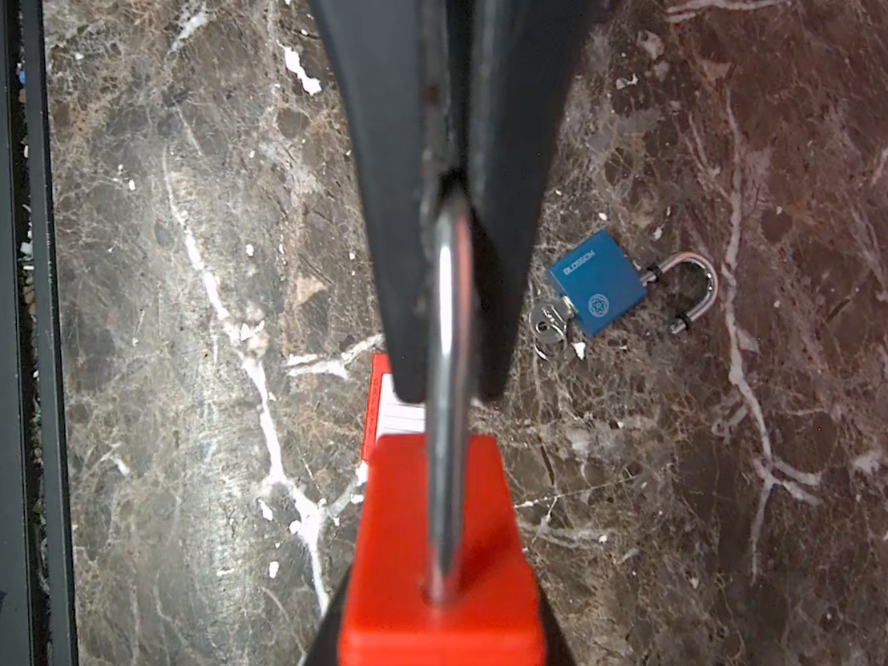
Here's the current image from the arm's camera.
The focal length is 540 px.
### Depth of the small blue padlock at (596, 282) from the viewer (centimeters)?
26.2 centimetres

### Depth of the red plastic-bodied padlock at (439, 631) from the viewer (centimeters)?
5.5 centimetres

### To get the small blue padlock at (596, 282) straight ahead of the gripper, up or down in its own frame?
down

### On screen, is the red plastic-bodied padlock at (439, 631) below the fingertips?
yes

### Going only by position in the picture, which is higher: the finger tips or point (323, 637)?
the finger tips

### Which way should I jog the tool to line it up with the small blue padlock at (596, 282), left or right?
right

